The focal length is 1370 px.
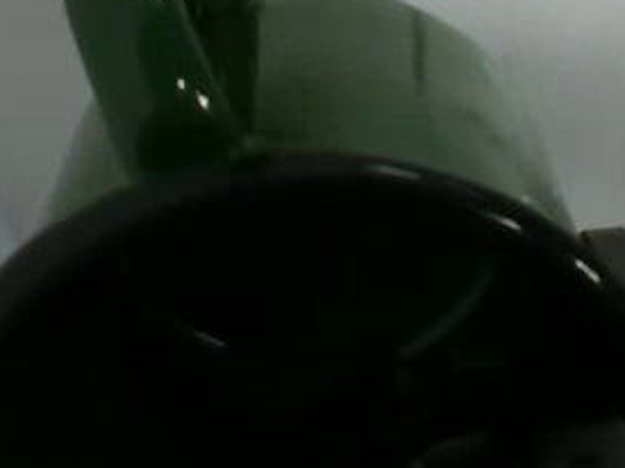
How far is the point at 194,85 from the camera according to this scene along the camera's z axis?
0.461ft

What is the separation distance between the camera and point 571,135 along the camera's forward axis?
0.280m

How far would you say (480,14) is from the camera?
10.77 inches

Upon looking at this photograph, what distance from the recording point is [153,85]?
0.141m

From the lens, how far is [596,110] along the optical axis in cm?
27.8

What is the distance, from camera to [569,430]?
132 mm

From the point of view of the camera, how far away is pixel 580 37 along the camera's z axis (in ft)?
0.897

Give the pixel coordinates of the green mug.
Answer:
[314, 285]

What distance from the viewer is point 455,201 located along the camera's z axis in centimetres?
14.1

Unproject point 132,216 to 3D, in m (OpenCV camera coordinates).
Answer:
(-0.018, -0.002, 0.137)
